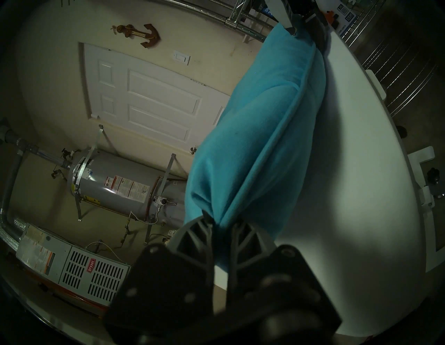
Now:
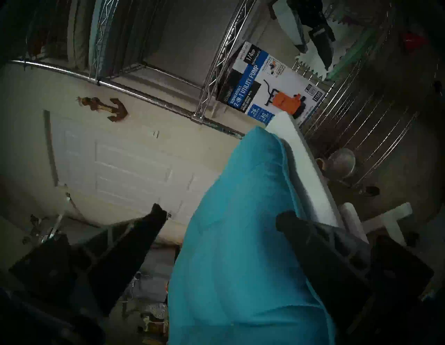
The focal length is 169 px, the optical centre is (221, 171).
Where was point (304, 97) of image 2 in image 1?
[337, 15]
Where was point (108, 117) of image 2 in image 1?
[141, 44]
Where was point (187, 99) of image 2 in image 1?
[220, 23]
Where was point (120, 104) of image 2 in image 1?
[153, 29]
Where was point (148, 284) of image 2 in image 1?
[172, 210]
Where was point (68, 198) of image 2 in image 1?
[101, 130]
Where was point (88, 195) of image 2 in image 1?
[120, 127]
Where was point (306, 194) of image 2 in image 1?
[330, 53]
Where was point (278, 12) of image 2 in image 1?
out of view
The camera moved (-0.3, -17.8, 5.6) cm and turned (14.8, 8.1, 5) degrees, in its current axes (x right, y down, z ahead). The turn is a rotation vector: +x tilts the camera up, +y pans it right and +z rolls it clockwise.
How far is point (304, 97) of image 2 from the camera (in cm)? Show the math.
In image 1: (337, 15)
Lens distortion: too large to triangulate
Depth by eye ≈ 55.2 cm
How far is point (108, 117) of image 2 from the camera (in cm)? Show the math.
In image 1: (141, 44)
Lens distortion: too large to triangulate
Depth by eye ≈ 103.6 cm
